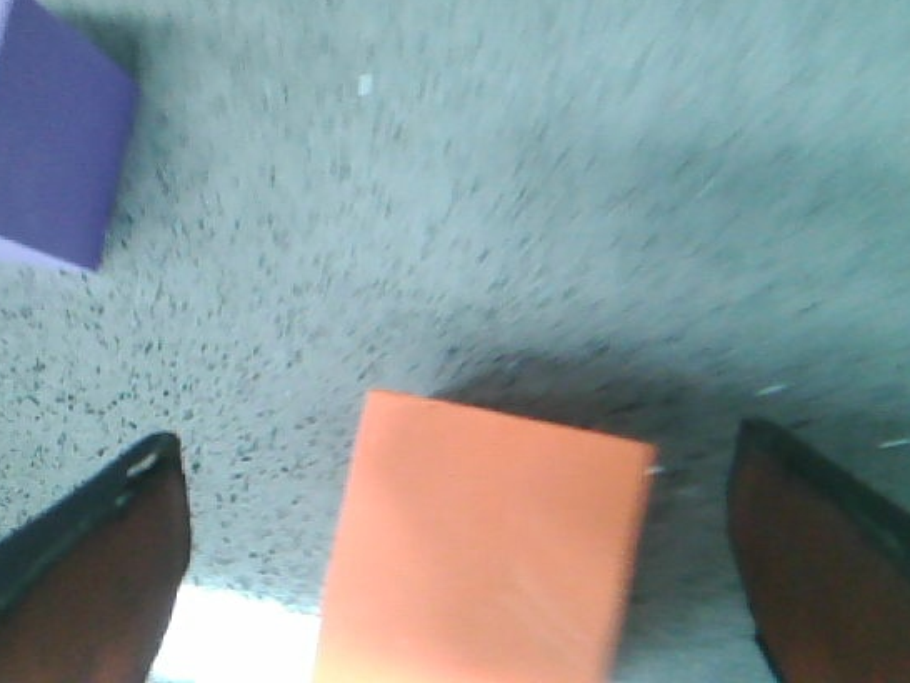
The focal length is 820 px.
The vertical direction in the picture that takes the rough orange block seen at [482, 565] to the purple block seen at [30, 107] is up.
The side of the image the purple block seen at [30, 107] must move toward to reach the rough orange block seen at [482, 565] is the right.
